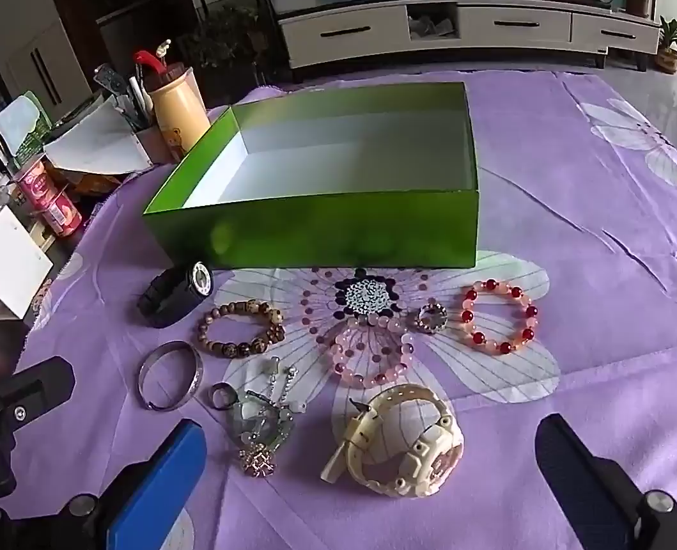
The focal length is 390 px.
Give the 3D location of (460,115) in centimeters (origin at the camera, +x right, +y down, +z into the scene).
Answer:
(12.9, -17.6, 38.9)

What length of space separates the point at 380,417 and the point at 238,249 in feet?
0.599

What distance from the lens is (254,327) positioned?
0.297m

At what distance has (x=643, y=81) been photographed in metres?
1.489

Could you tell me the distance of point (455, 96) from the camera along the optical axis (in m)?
0.376

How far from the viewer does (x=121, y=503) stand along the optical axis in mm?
65

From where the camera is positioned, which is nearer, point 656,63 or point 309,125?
point 309,125

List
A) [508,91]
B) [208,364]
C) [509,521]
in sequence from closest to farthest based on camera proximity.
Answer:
[509,521], [208,364], [508,91]

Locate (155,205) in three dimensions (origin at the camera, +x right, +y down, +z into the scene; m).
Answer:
(-0.167, -0.065, 0.327)

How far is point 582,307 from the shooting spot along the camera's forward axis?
0.244 m

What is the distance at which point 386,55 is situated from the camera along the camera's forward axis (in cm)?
175.6

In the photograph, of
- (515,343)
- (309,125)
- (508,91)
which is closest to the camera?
(515,343)

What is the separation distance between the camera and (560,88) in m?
0.492

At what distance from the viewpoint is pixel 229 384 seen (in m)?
0.264

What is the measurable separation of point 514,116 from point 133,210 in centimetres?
50.8

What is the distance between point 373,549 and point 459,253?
0.207m

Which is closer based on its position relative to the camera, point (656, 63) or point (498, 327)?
point (498, 327)

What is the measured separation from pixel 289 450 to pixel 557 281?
0.226m

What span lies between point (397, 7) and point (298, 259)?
1.764 meters

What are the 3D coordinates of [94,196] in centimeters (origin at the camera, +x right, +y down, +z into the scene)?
(-39.6, -13.3, 54.3)

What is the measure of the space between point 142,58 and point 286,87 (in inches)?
61.82

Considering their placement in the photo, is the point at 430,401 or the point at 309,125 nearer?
the point at 430,401

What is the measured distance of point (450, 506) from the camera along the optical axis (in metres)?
0.181
